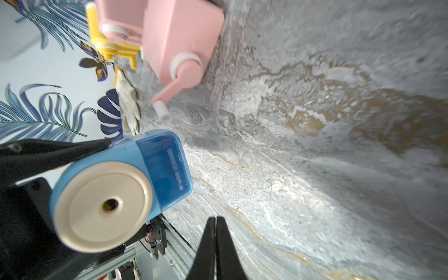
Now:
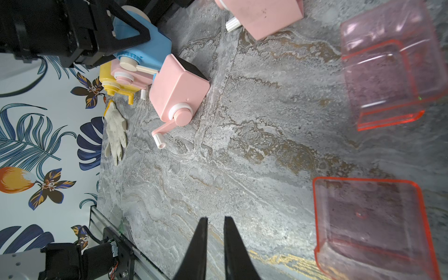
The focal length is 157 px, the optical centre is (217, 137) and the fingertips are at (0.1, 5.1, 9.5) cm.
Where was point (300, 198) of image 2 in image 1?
[405, 198]
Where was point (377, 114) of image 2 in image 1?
out of view
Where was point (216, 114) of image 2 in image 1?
[238, 62]
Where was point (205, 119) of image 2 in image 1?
[221, 74]
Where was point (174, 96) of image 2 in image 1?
[171, 41]
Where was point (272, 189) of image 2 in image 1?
[340, 177]
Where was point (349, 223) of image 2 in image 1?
out of view
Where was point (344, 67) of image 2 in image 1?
out of view
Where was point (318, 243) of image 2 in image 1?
out of view
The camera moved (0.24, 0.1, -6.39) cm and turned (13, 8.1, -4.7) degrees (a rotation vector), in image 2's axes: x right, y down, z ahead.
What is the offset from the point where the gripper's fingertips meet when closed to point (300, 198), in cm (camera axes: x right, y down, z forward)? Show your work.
In image 1: (405, 198)
Lens distortion: small
Corrected for the turn = (405, 198) rotated by (-13, -8.1, 4.7) degrees = (370, 245)
Shift in x = 370 - 300 = 70 px
Pixels from centre = 370 - 217 = 153 px
Depth = (focal length × move right - pixels from centre × move ahead) / shift = (157 × 0.24 - 153 × (-6.39)) / 70 = (37.68 - (-977.67)) / 70 = 1015.35 / 70 = 14.5 cm
Right of the camera ≈ 7.7 cm
Down from the camera ≈ 5.3 cm
From the fingertips = (right, down, depth) - fingertips = (7.7, 5.3, 14.5) - (0.1, 5.1, 9.5) = (7.6, 0.2, 5.0) cm
Between the fingers? no
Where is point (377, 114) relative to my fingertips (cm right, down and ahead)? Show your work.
In image 1: out of view, so can't triangulate
Depth by eye ≈ 11.6 cm
Right of the camera ≈ 11.9 cm
Down from the camera ≈ -1.5 cm
From the fingertips = (right, down, depth) - fingertips = (11.9, -1.5, 11.6) - (0.1, 5.1, 9.5) = (11.8, -6.6, 2.1) cm
Between the fingers? no
